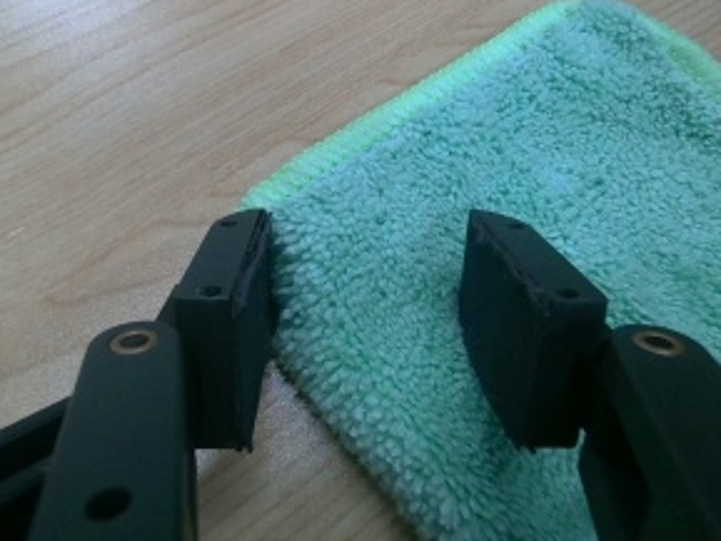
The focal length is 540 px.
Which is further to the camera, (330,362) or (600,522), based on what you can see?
(330,362)

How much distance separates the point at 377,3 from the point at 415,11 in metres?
0.010

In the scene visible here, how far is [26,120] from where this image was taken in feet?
0.394

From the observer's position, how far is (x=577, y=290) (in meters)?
0.074

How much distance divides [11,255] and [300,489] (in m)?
0.075

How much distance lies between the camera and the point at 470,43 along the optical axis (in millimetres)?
146

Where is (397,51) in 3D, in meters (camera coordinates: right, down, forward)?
(0.010, -0.058, 0.142)

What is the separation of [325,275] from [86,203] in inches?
2.25

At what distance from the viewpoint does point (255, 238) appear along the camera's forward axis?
9.0 cm

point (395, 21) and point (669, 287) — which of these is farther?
point (395, 21)

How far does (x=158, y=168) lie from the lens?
0.120 m

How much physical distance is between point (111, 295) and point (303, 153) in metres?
0.051

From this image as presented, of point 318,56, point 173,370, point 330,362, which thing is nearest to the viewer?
point 173,370

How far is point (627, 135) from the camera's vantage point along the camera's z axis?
0.126m

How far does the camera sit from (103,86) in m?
0.126

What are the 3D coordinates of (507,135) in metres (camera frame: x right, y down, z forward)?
(0.032, -0.030, 0.122)

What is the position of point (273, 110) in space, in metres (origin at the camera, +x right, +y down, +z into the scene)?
(-0.021, -0.039, 0.130)

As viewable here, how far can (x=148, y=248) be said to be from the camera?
4.41 inches

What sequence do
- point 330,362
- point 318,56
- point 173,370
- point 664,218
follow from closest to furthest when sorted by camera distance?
point 173,370 → point 330,362 → point 664,218 → point 318,56

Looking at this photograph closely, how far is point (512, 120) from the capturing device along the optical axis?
12.4 centimetres

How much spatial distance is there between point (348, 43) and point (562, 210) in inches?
2.77

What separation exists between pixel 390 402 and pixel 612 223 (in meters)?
0.061

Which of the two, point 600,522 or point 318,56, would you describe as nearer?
point 600,522
